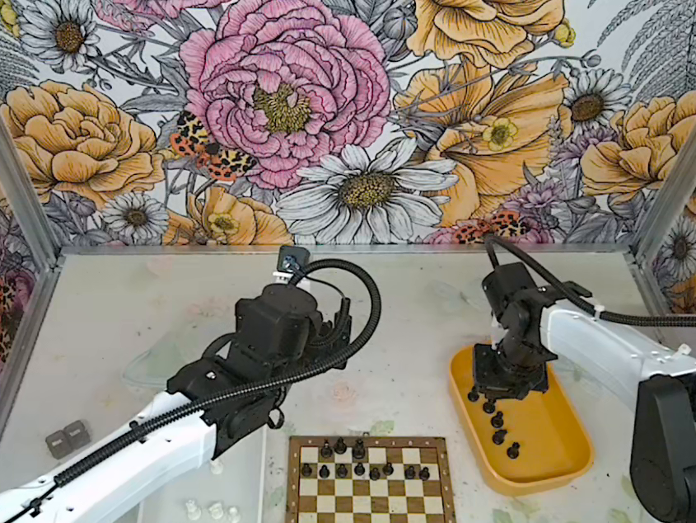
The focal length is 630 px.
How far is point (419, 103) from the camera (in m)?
1.050
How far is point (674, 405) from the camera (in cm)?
52.4
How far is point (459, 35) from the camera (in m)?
0.963
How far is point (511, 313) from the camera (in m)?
0.750
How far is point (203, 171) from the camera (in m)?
1.151
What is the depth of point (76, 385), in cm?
105.2
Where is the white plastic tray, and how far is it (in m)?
(212, 515), 0.887 m
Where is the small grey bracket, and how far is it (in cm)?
(74, 432), 96.2 cm
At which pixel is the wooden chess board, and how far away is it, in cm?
(368, 520), 87.9 cm
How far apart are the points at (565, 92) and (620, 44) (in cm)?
10.2
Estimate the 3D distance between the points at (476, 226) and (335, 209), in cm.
28.6
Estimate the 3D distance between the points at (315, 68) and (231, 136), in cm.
19.2
